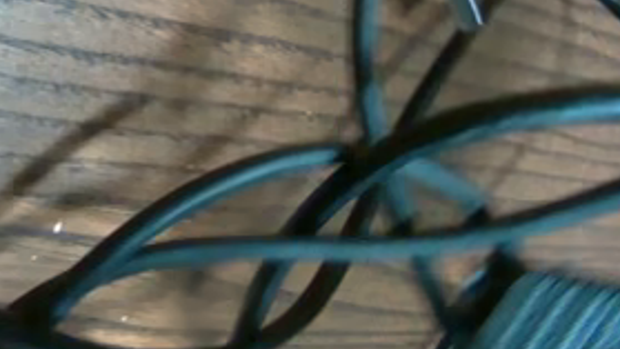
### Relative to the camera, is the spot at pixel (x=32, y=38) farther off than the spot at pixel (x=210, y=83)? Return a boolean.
False

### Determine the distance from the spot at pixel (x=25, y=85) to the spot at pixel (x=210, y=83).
38 mm.

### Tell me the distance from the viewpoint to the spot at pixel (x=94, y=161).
116 mm.

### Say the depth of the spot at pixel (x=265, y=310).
155 mm.

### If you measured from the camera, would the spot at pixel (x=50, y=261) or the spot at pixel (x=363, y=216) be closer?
The spot at pixel (x=50, y=261).

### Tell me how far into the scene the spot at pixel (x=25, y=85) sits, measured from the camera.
103 mm.

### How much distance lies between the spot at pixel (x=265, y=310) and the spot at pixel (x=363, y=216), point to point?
30 mm.

